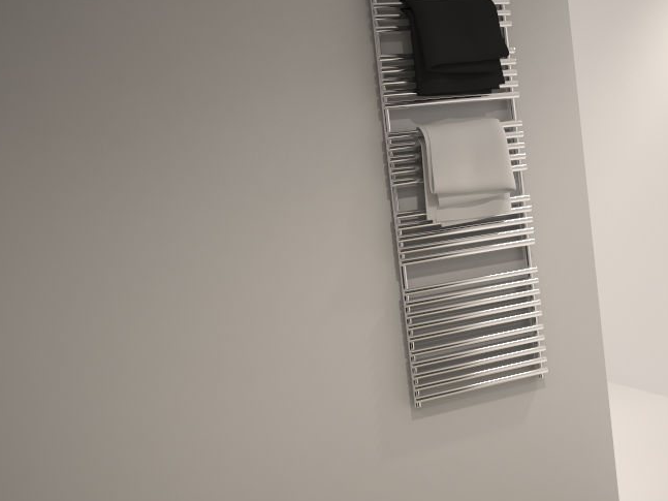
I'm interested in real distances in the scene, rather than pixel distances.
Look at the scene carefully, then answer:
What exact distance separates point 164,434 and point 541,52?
1639 mm

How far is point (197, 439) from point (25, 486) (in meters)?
0.44

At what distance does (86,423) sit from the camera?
94.9 inches

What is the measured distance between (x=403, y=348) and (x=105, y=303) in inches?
34.7

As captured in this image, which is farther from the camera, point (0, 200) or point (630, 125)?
point (630, 125)

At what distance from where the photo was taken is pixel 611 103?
4732mm

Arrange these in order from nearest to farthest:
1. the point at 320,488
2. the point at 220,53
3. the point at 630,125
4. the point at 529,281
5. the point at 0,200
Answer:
the point at 0,200
the point at 220,53
the point at 320,488
the point at 529,281
the point at 630,125

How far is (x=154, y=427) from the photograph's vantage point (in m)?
2.48

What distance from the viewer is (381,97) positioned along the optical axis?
2.67 metres

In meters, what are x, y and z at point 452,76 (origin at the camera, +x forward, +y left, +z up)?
(2.68, -0.35, 0.51)

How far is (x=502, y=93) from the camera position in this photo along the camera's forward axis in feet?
9.18

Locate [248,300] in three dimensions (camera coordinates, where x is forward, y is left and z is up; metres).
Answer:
(2.56, 0.24, -0.14)

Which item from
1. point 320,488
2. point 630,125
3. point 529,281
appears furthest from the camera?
point 630,125

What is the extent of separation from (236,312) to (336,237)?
14.1 inches

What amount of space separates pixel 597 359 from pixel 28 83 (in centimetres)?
195

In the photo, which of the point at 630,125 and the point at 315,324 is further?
the point at 630,125

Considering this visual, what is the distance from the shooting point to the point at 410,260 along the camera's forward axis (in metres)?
2.70

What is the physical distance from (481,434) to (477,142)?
2.97 feet

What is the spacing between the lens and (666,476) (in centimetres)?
362

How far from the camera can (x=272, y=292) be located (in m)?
2.59

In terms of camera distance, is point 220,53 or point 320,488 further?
point 320,488

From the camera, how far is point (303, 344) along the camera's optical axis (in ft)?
8.62

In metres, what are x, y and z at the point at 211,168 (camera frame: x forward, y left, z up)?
(2.50, 0.33, 0.22)
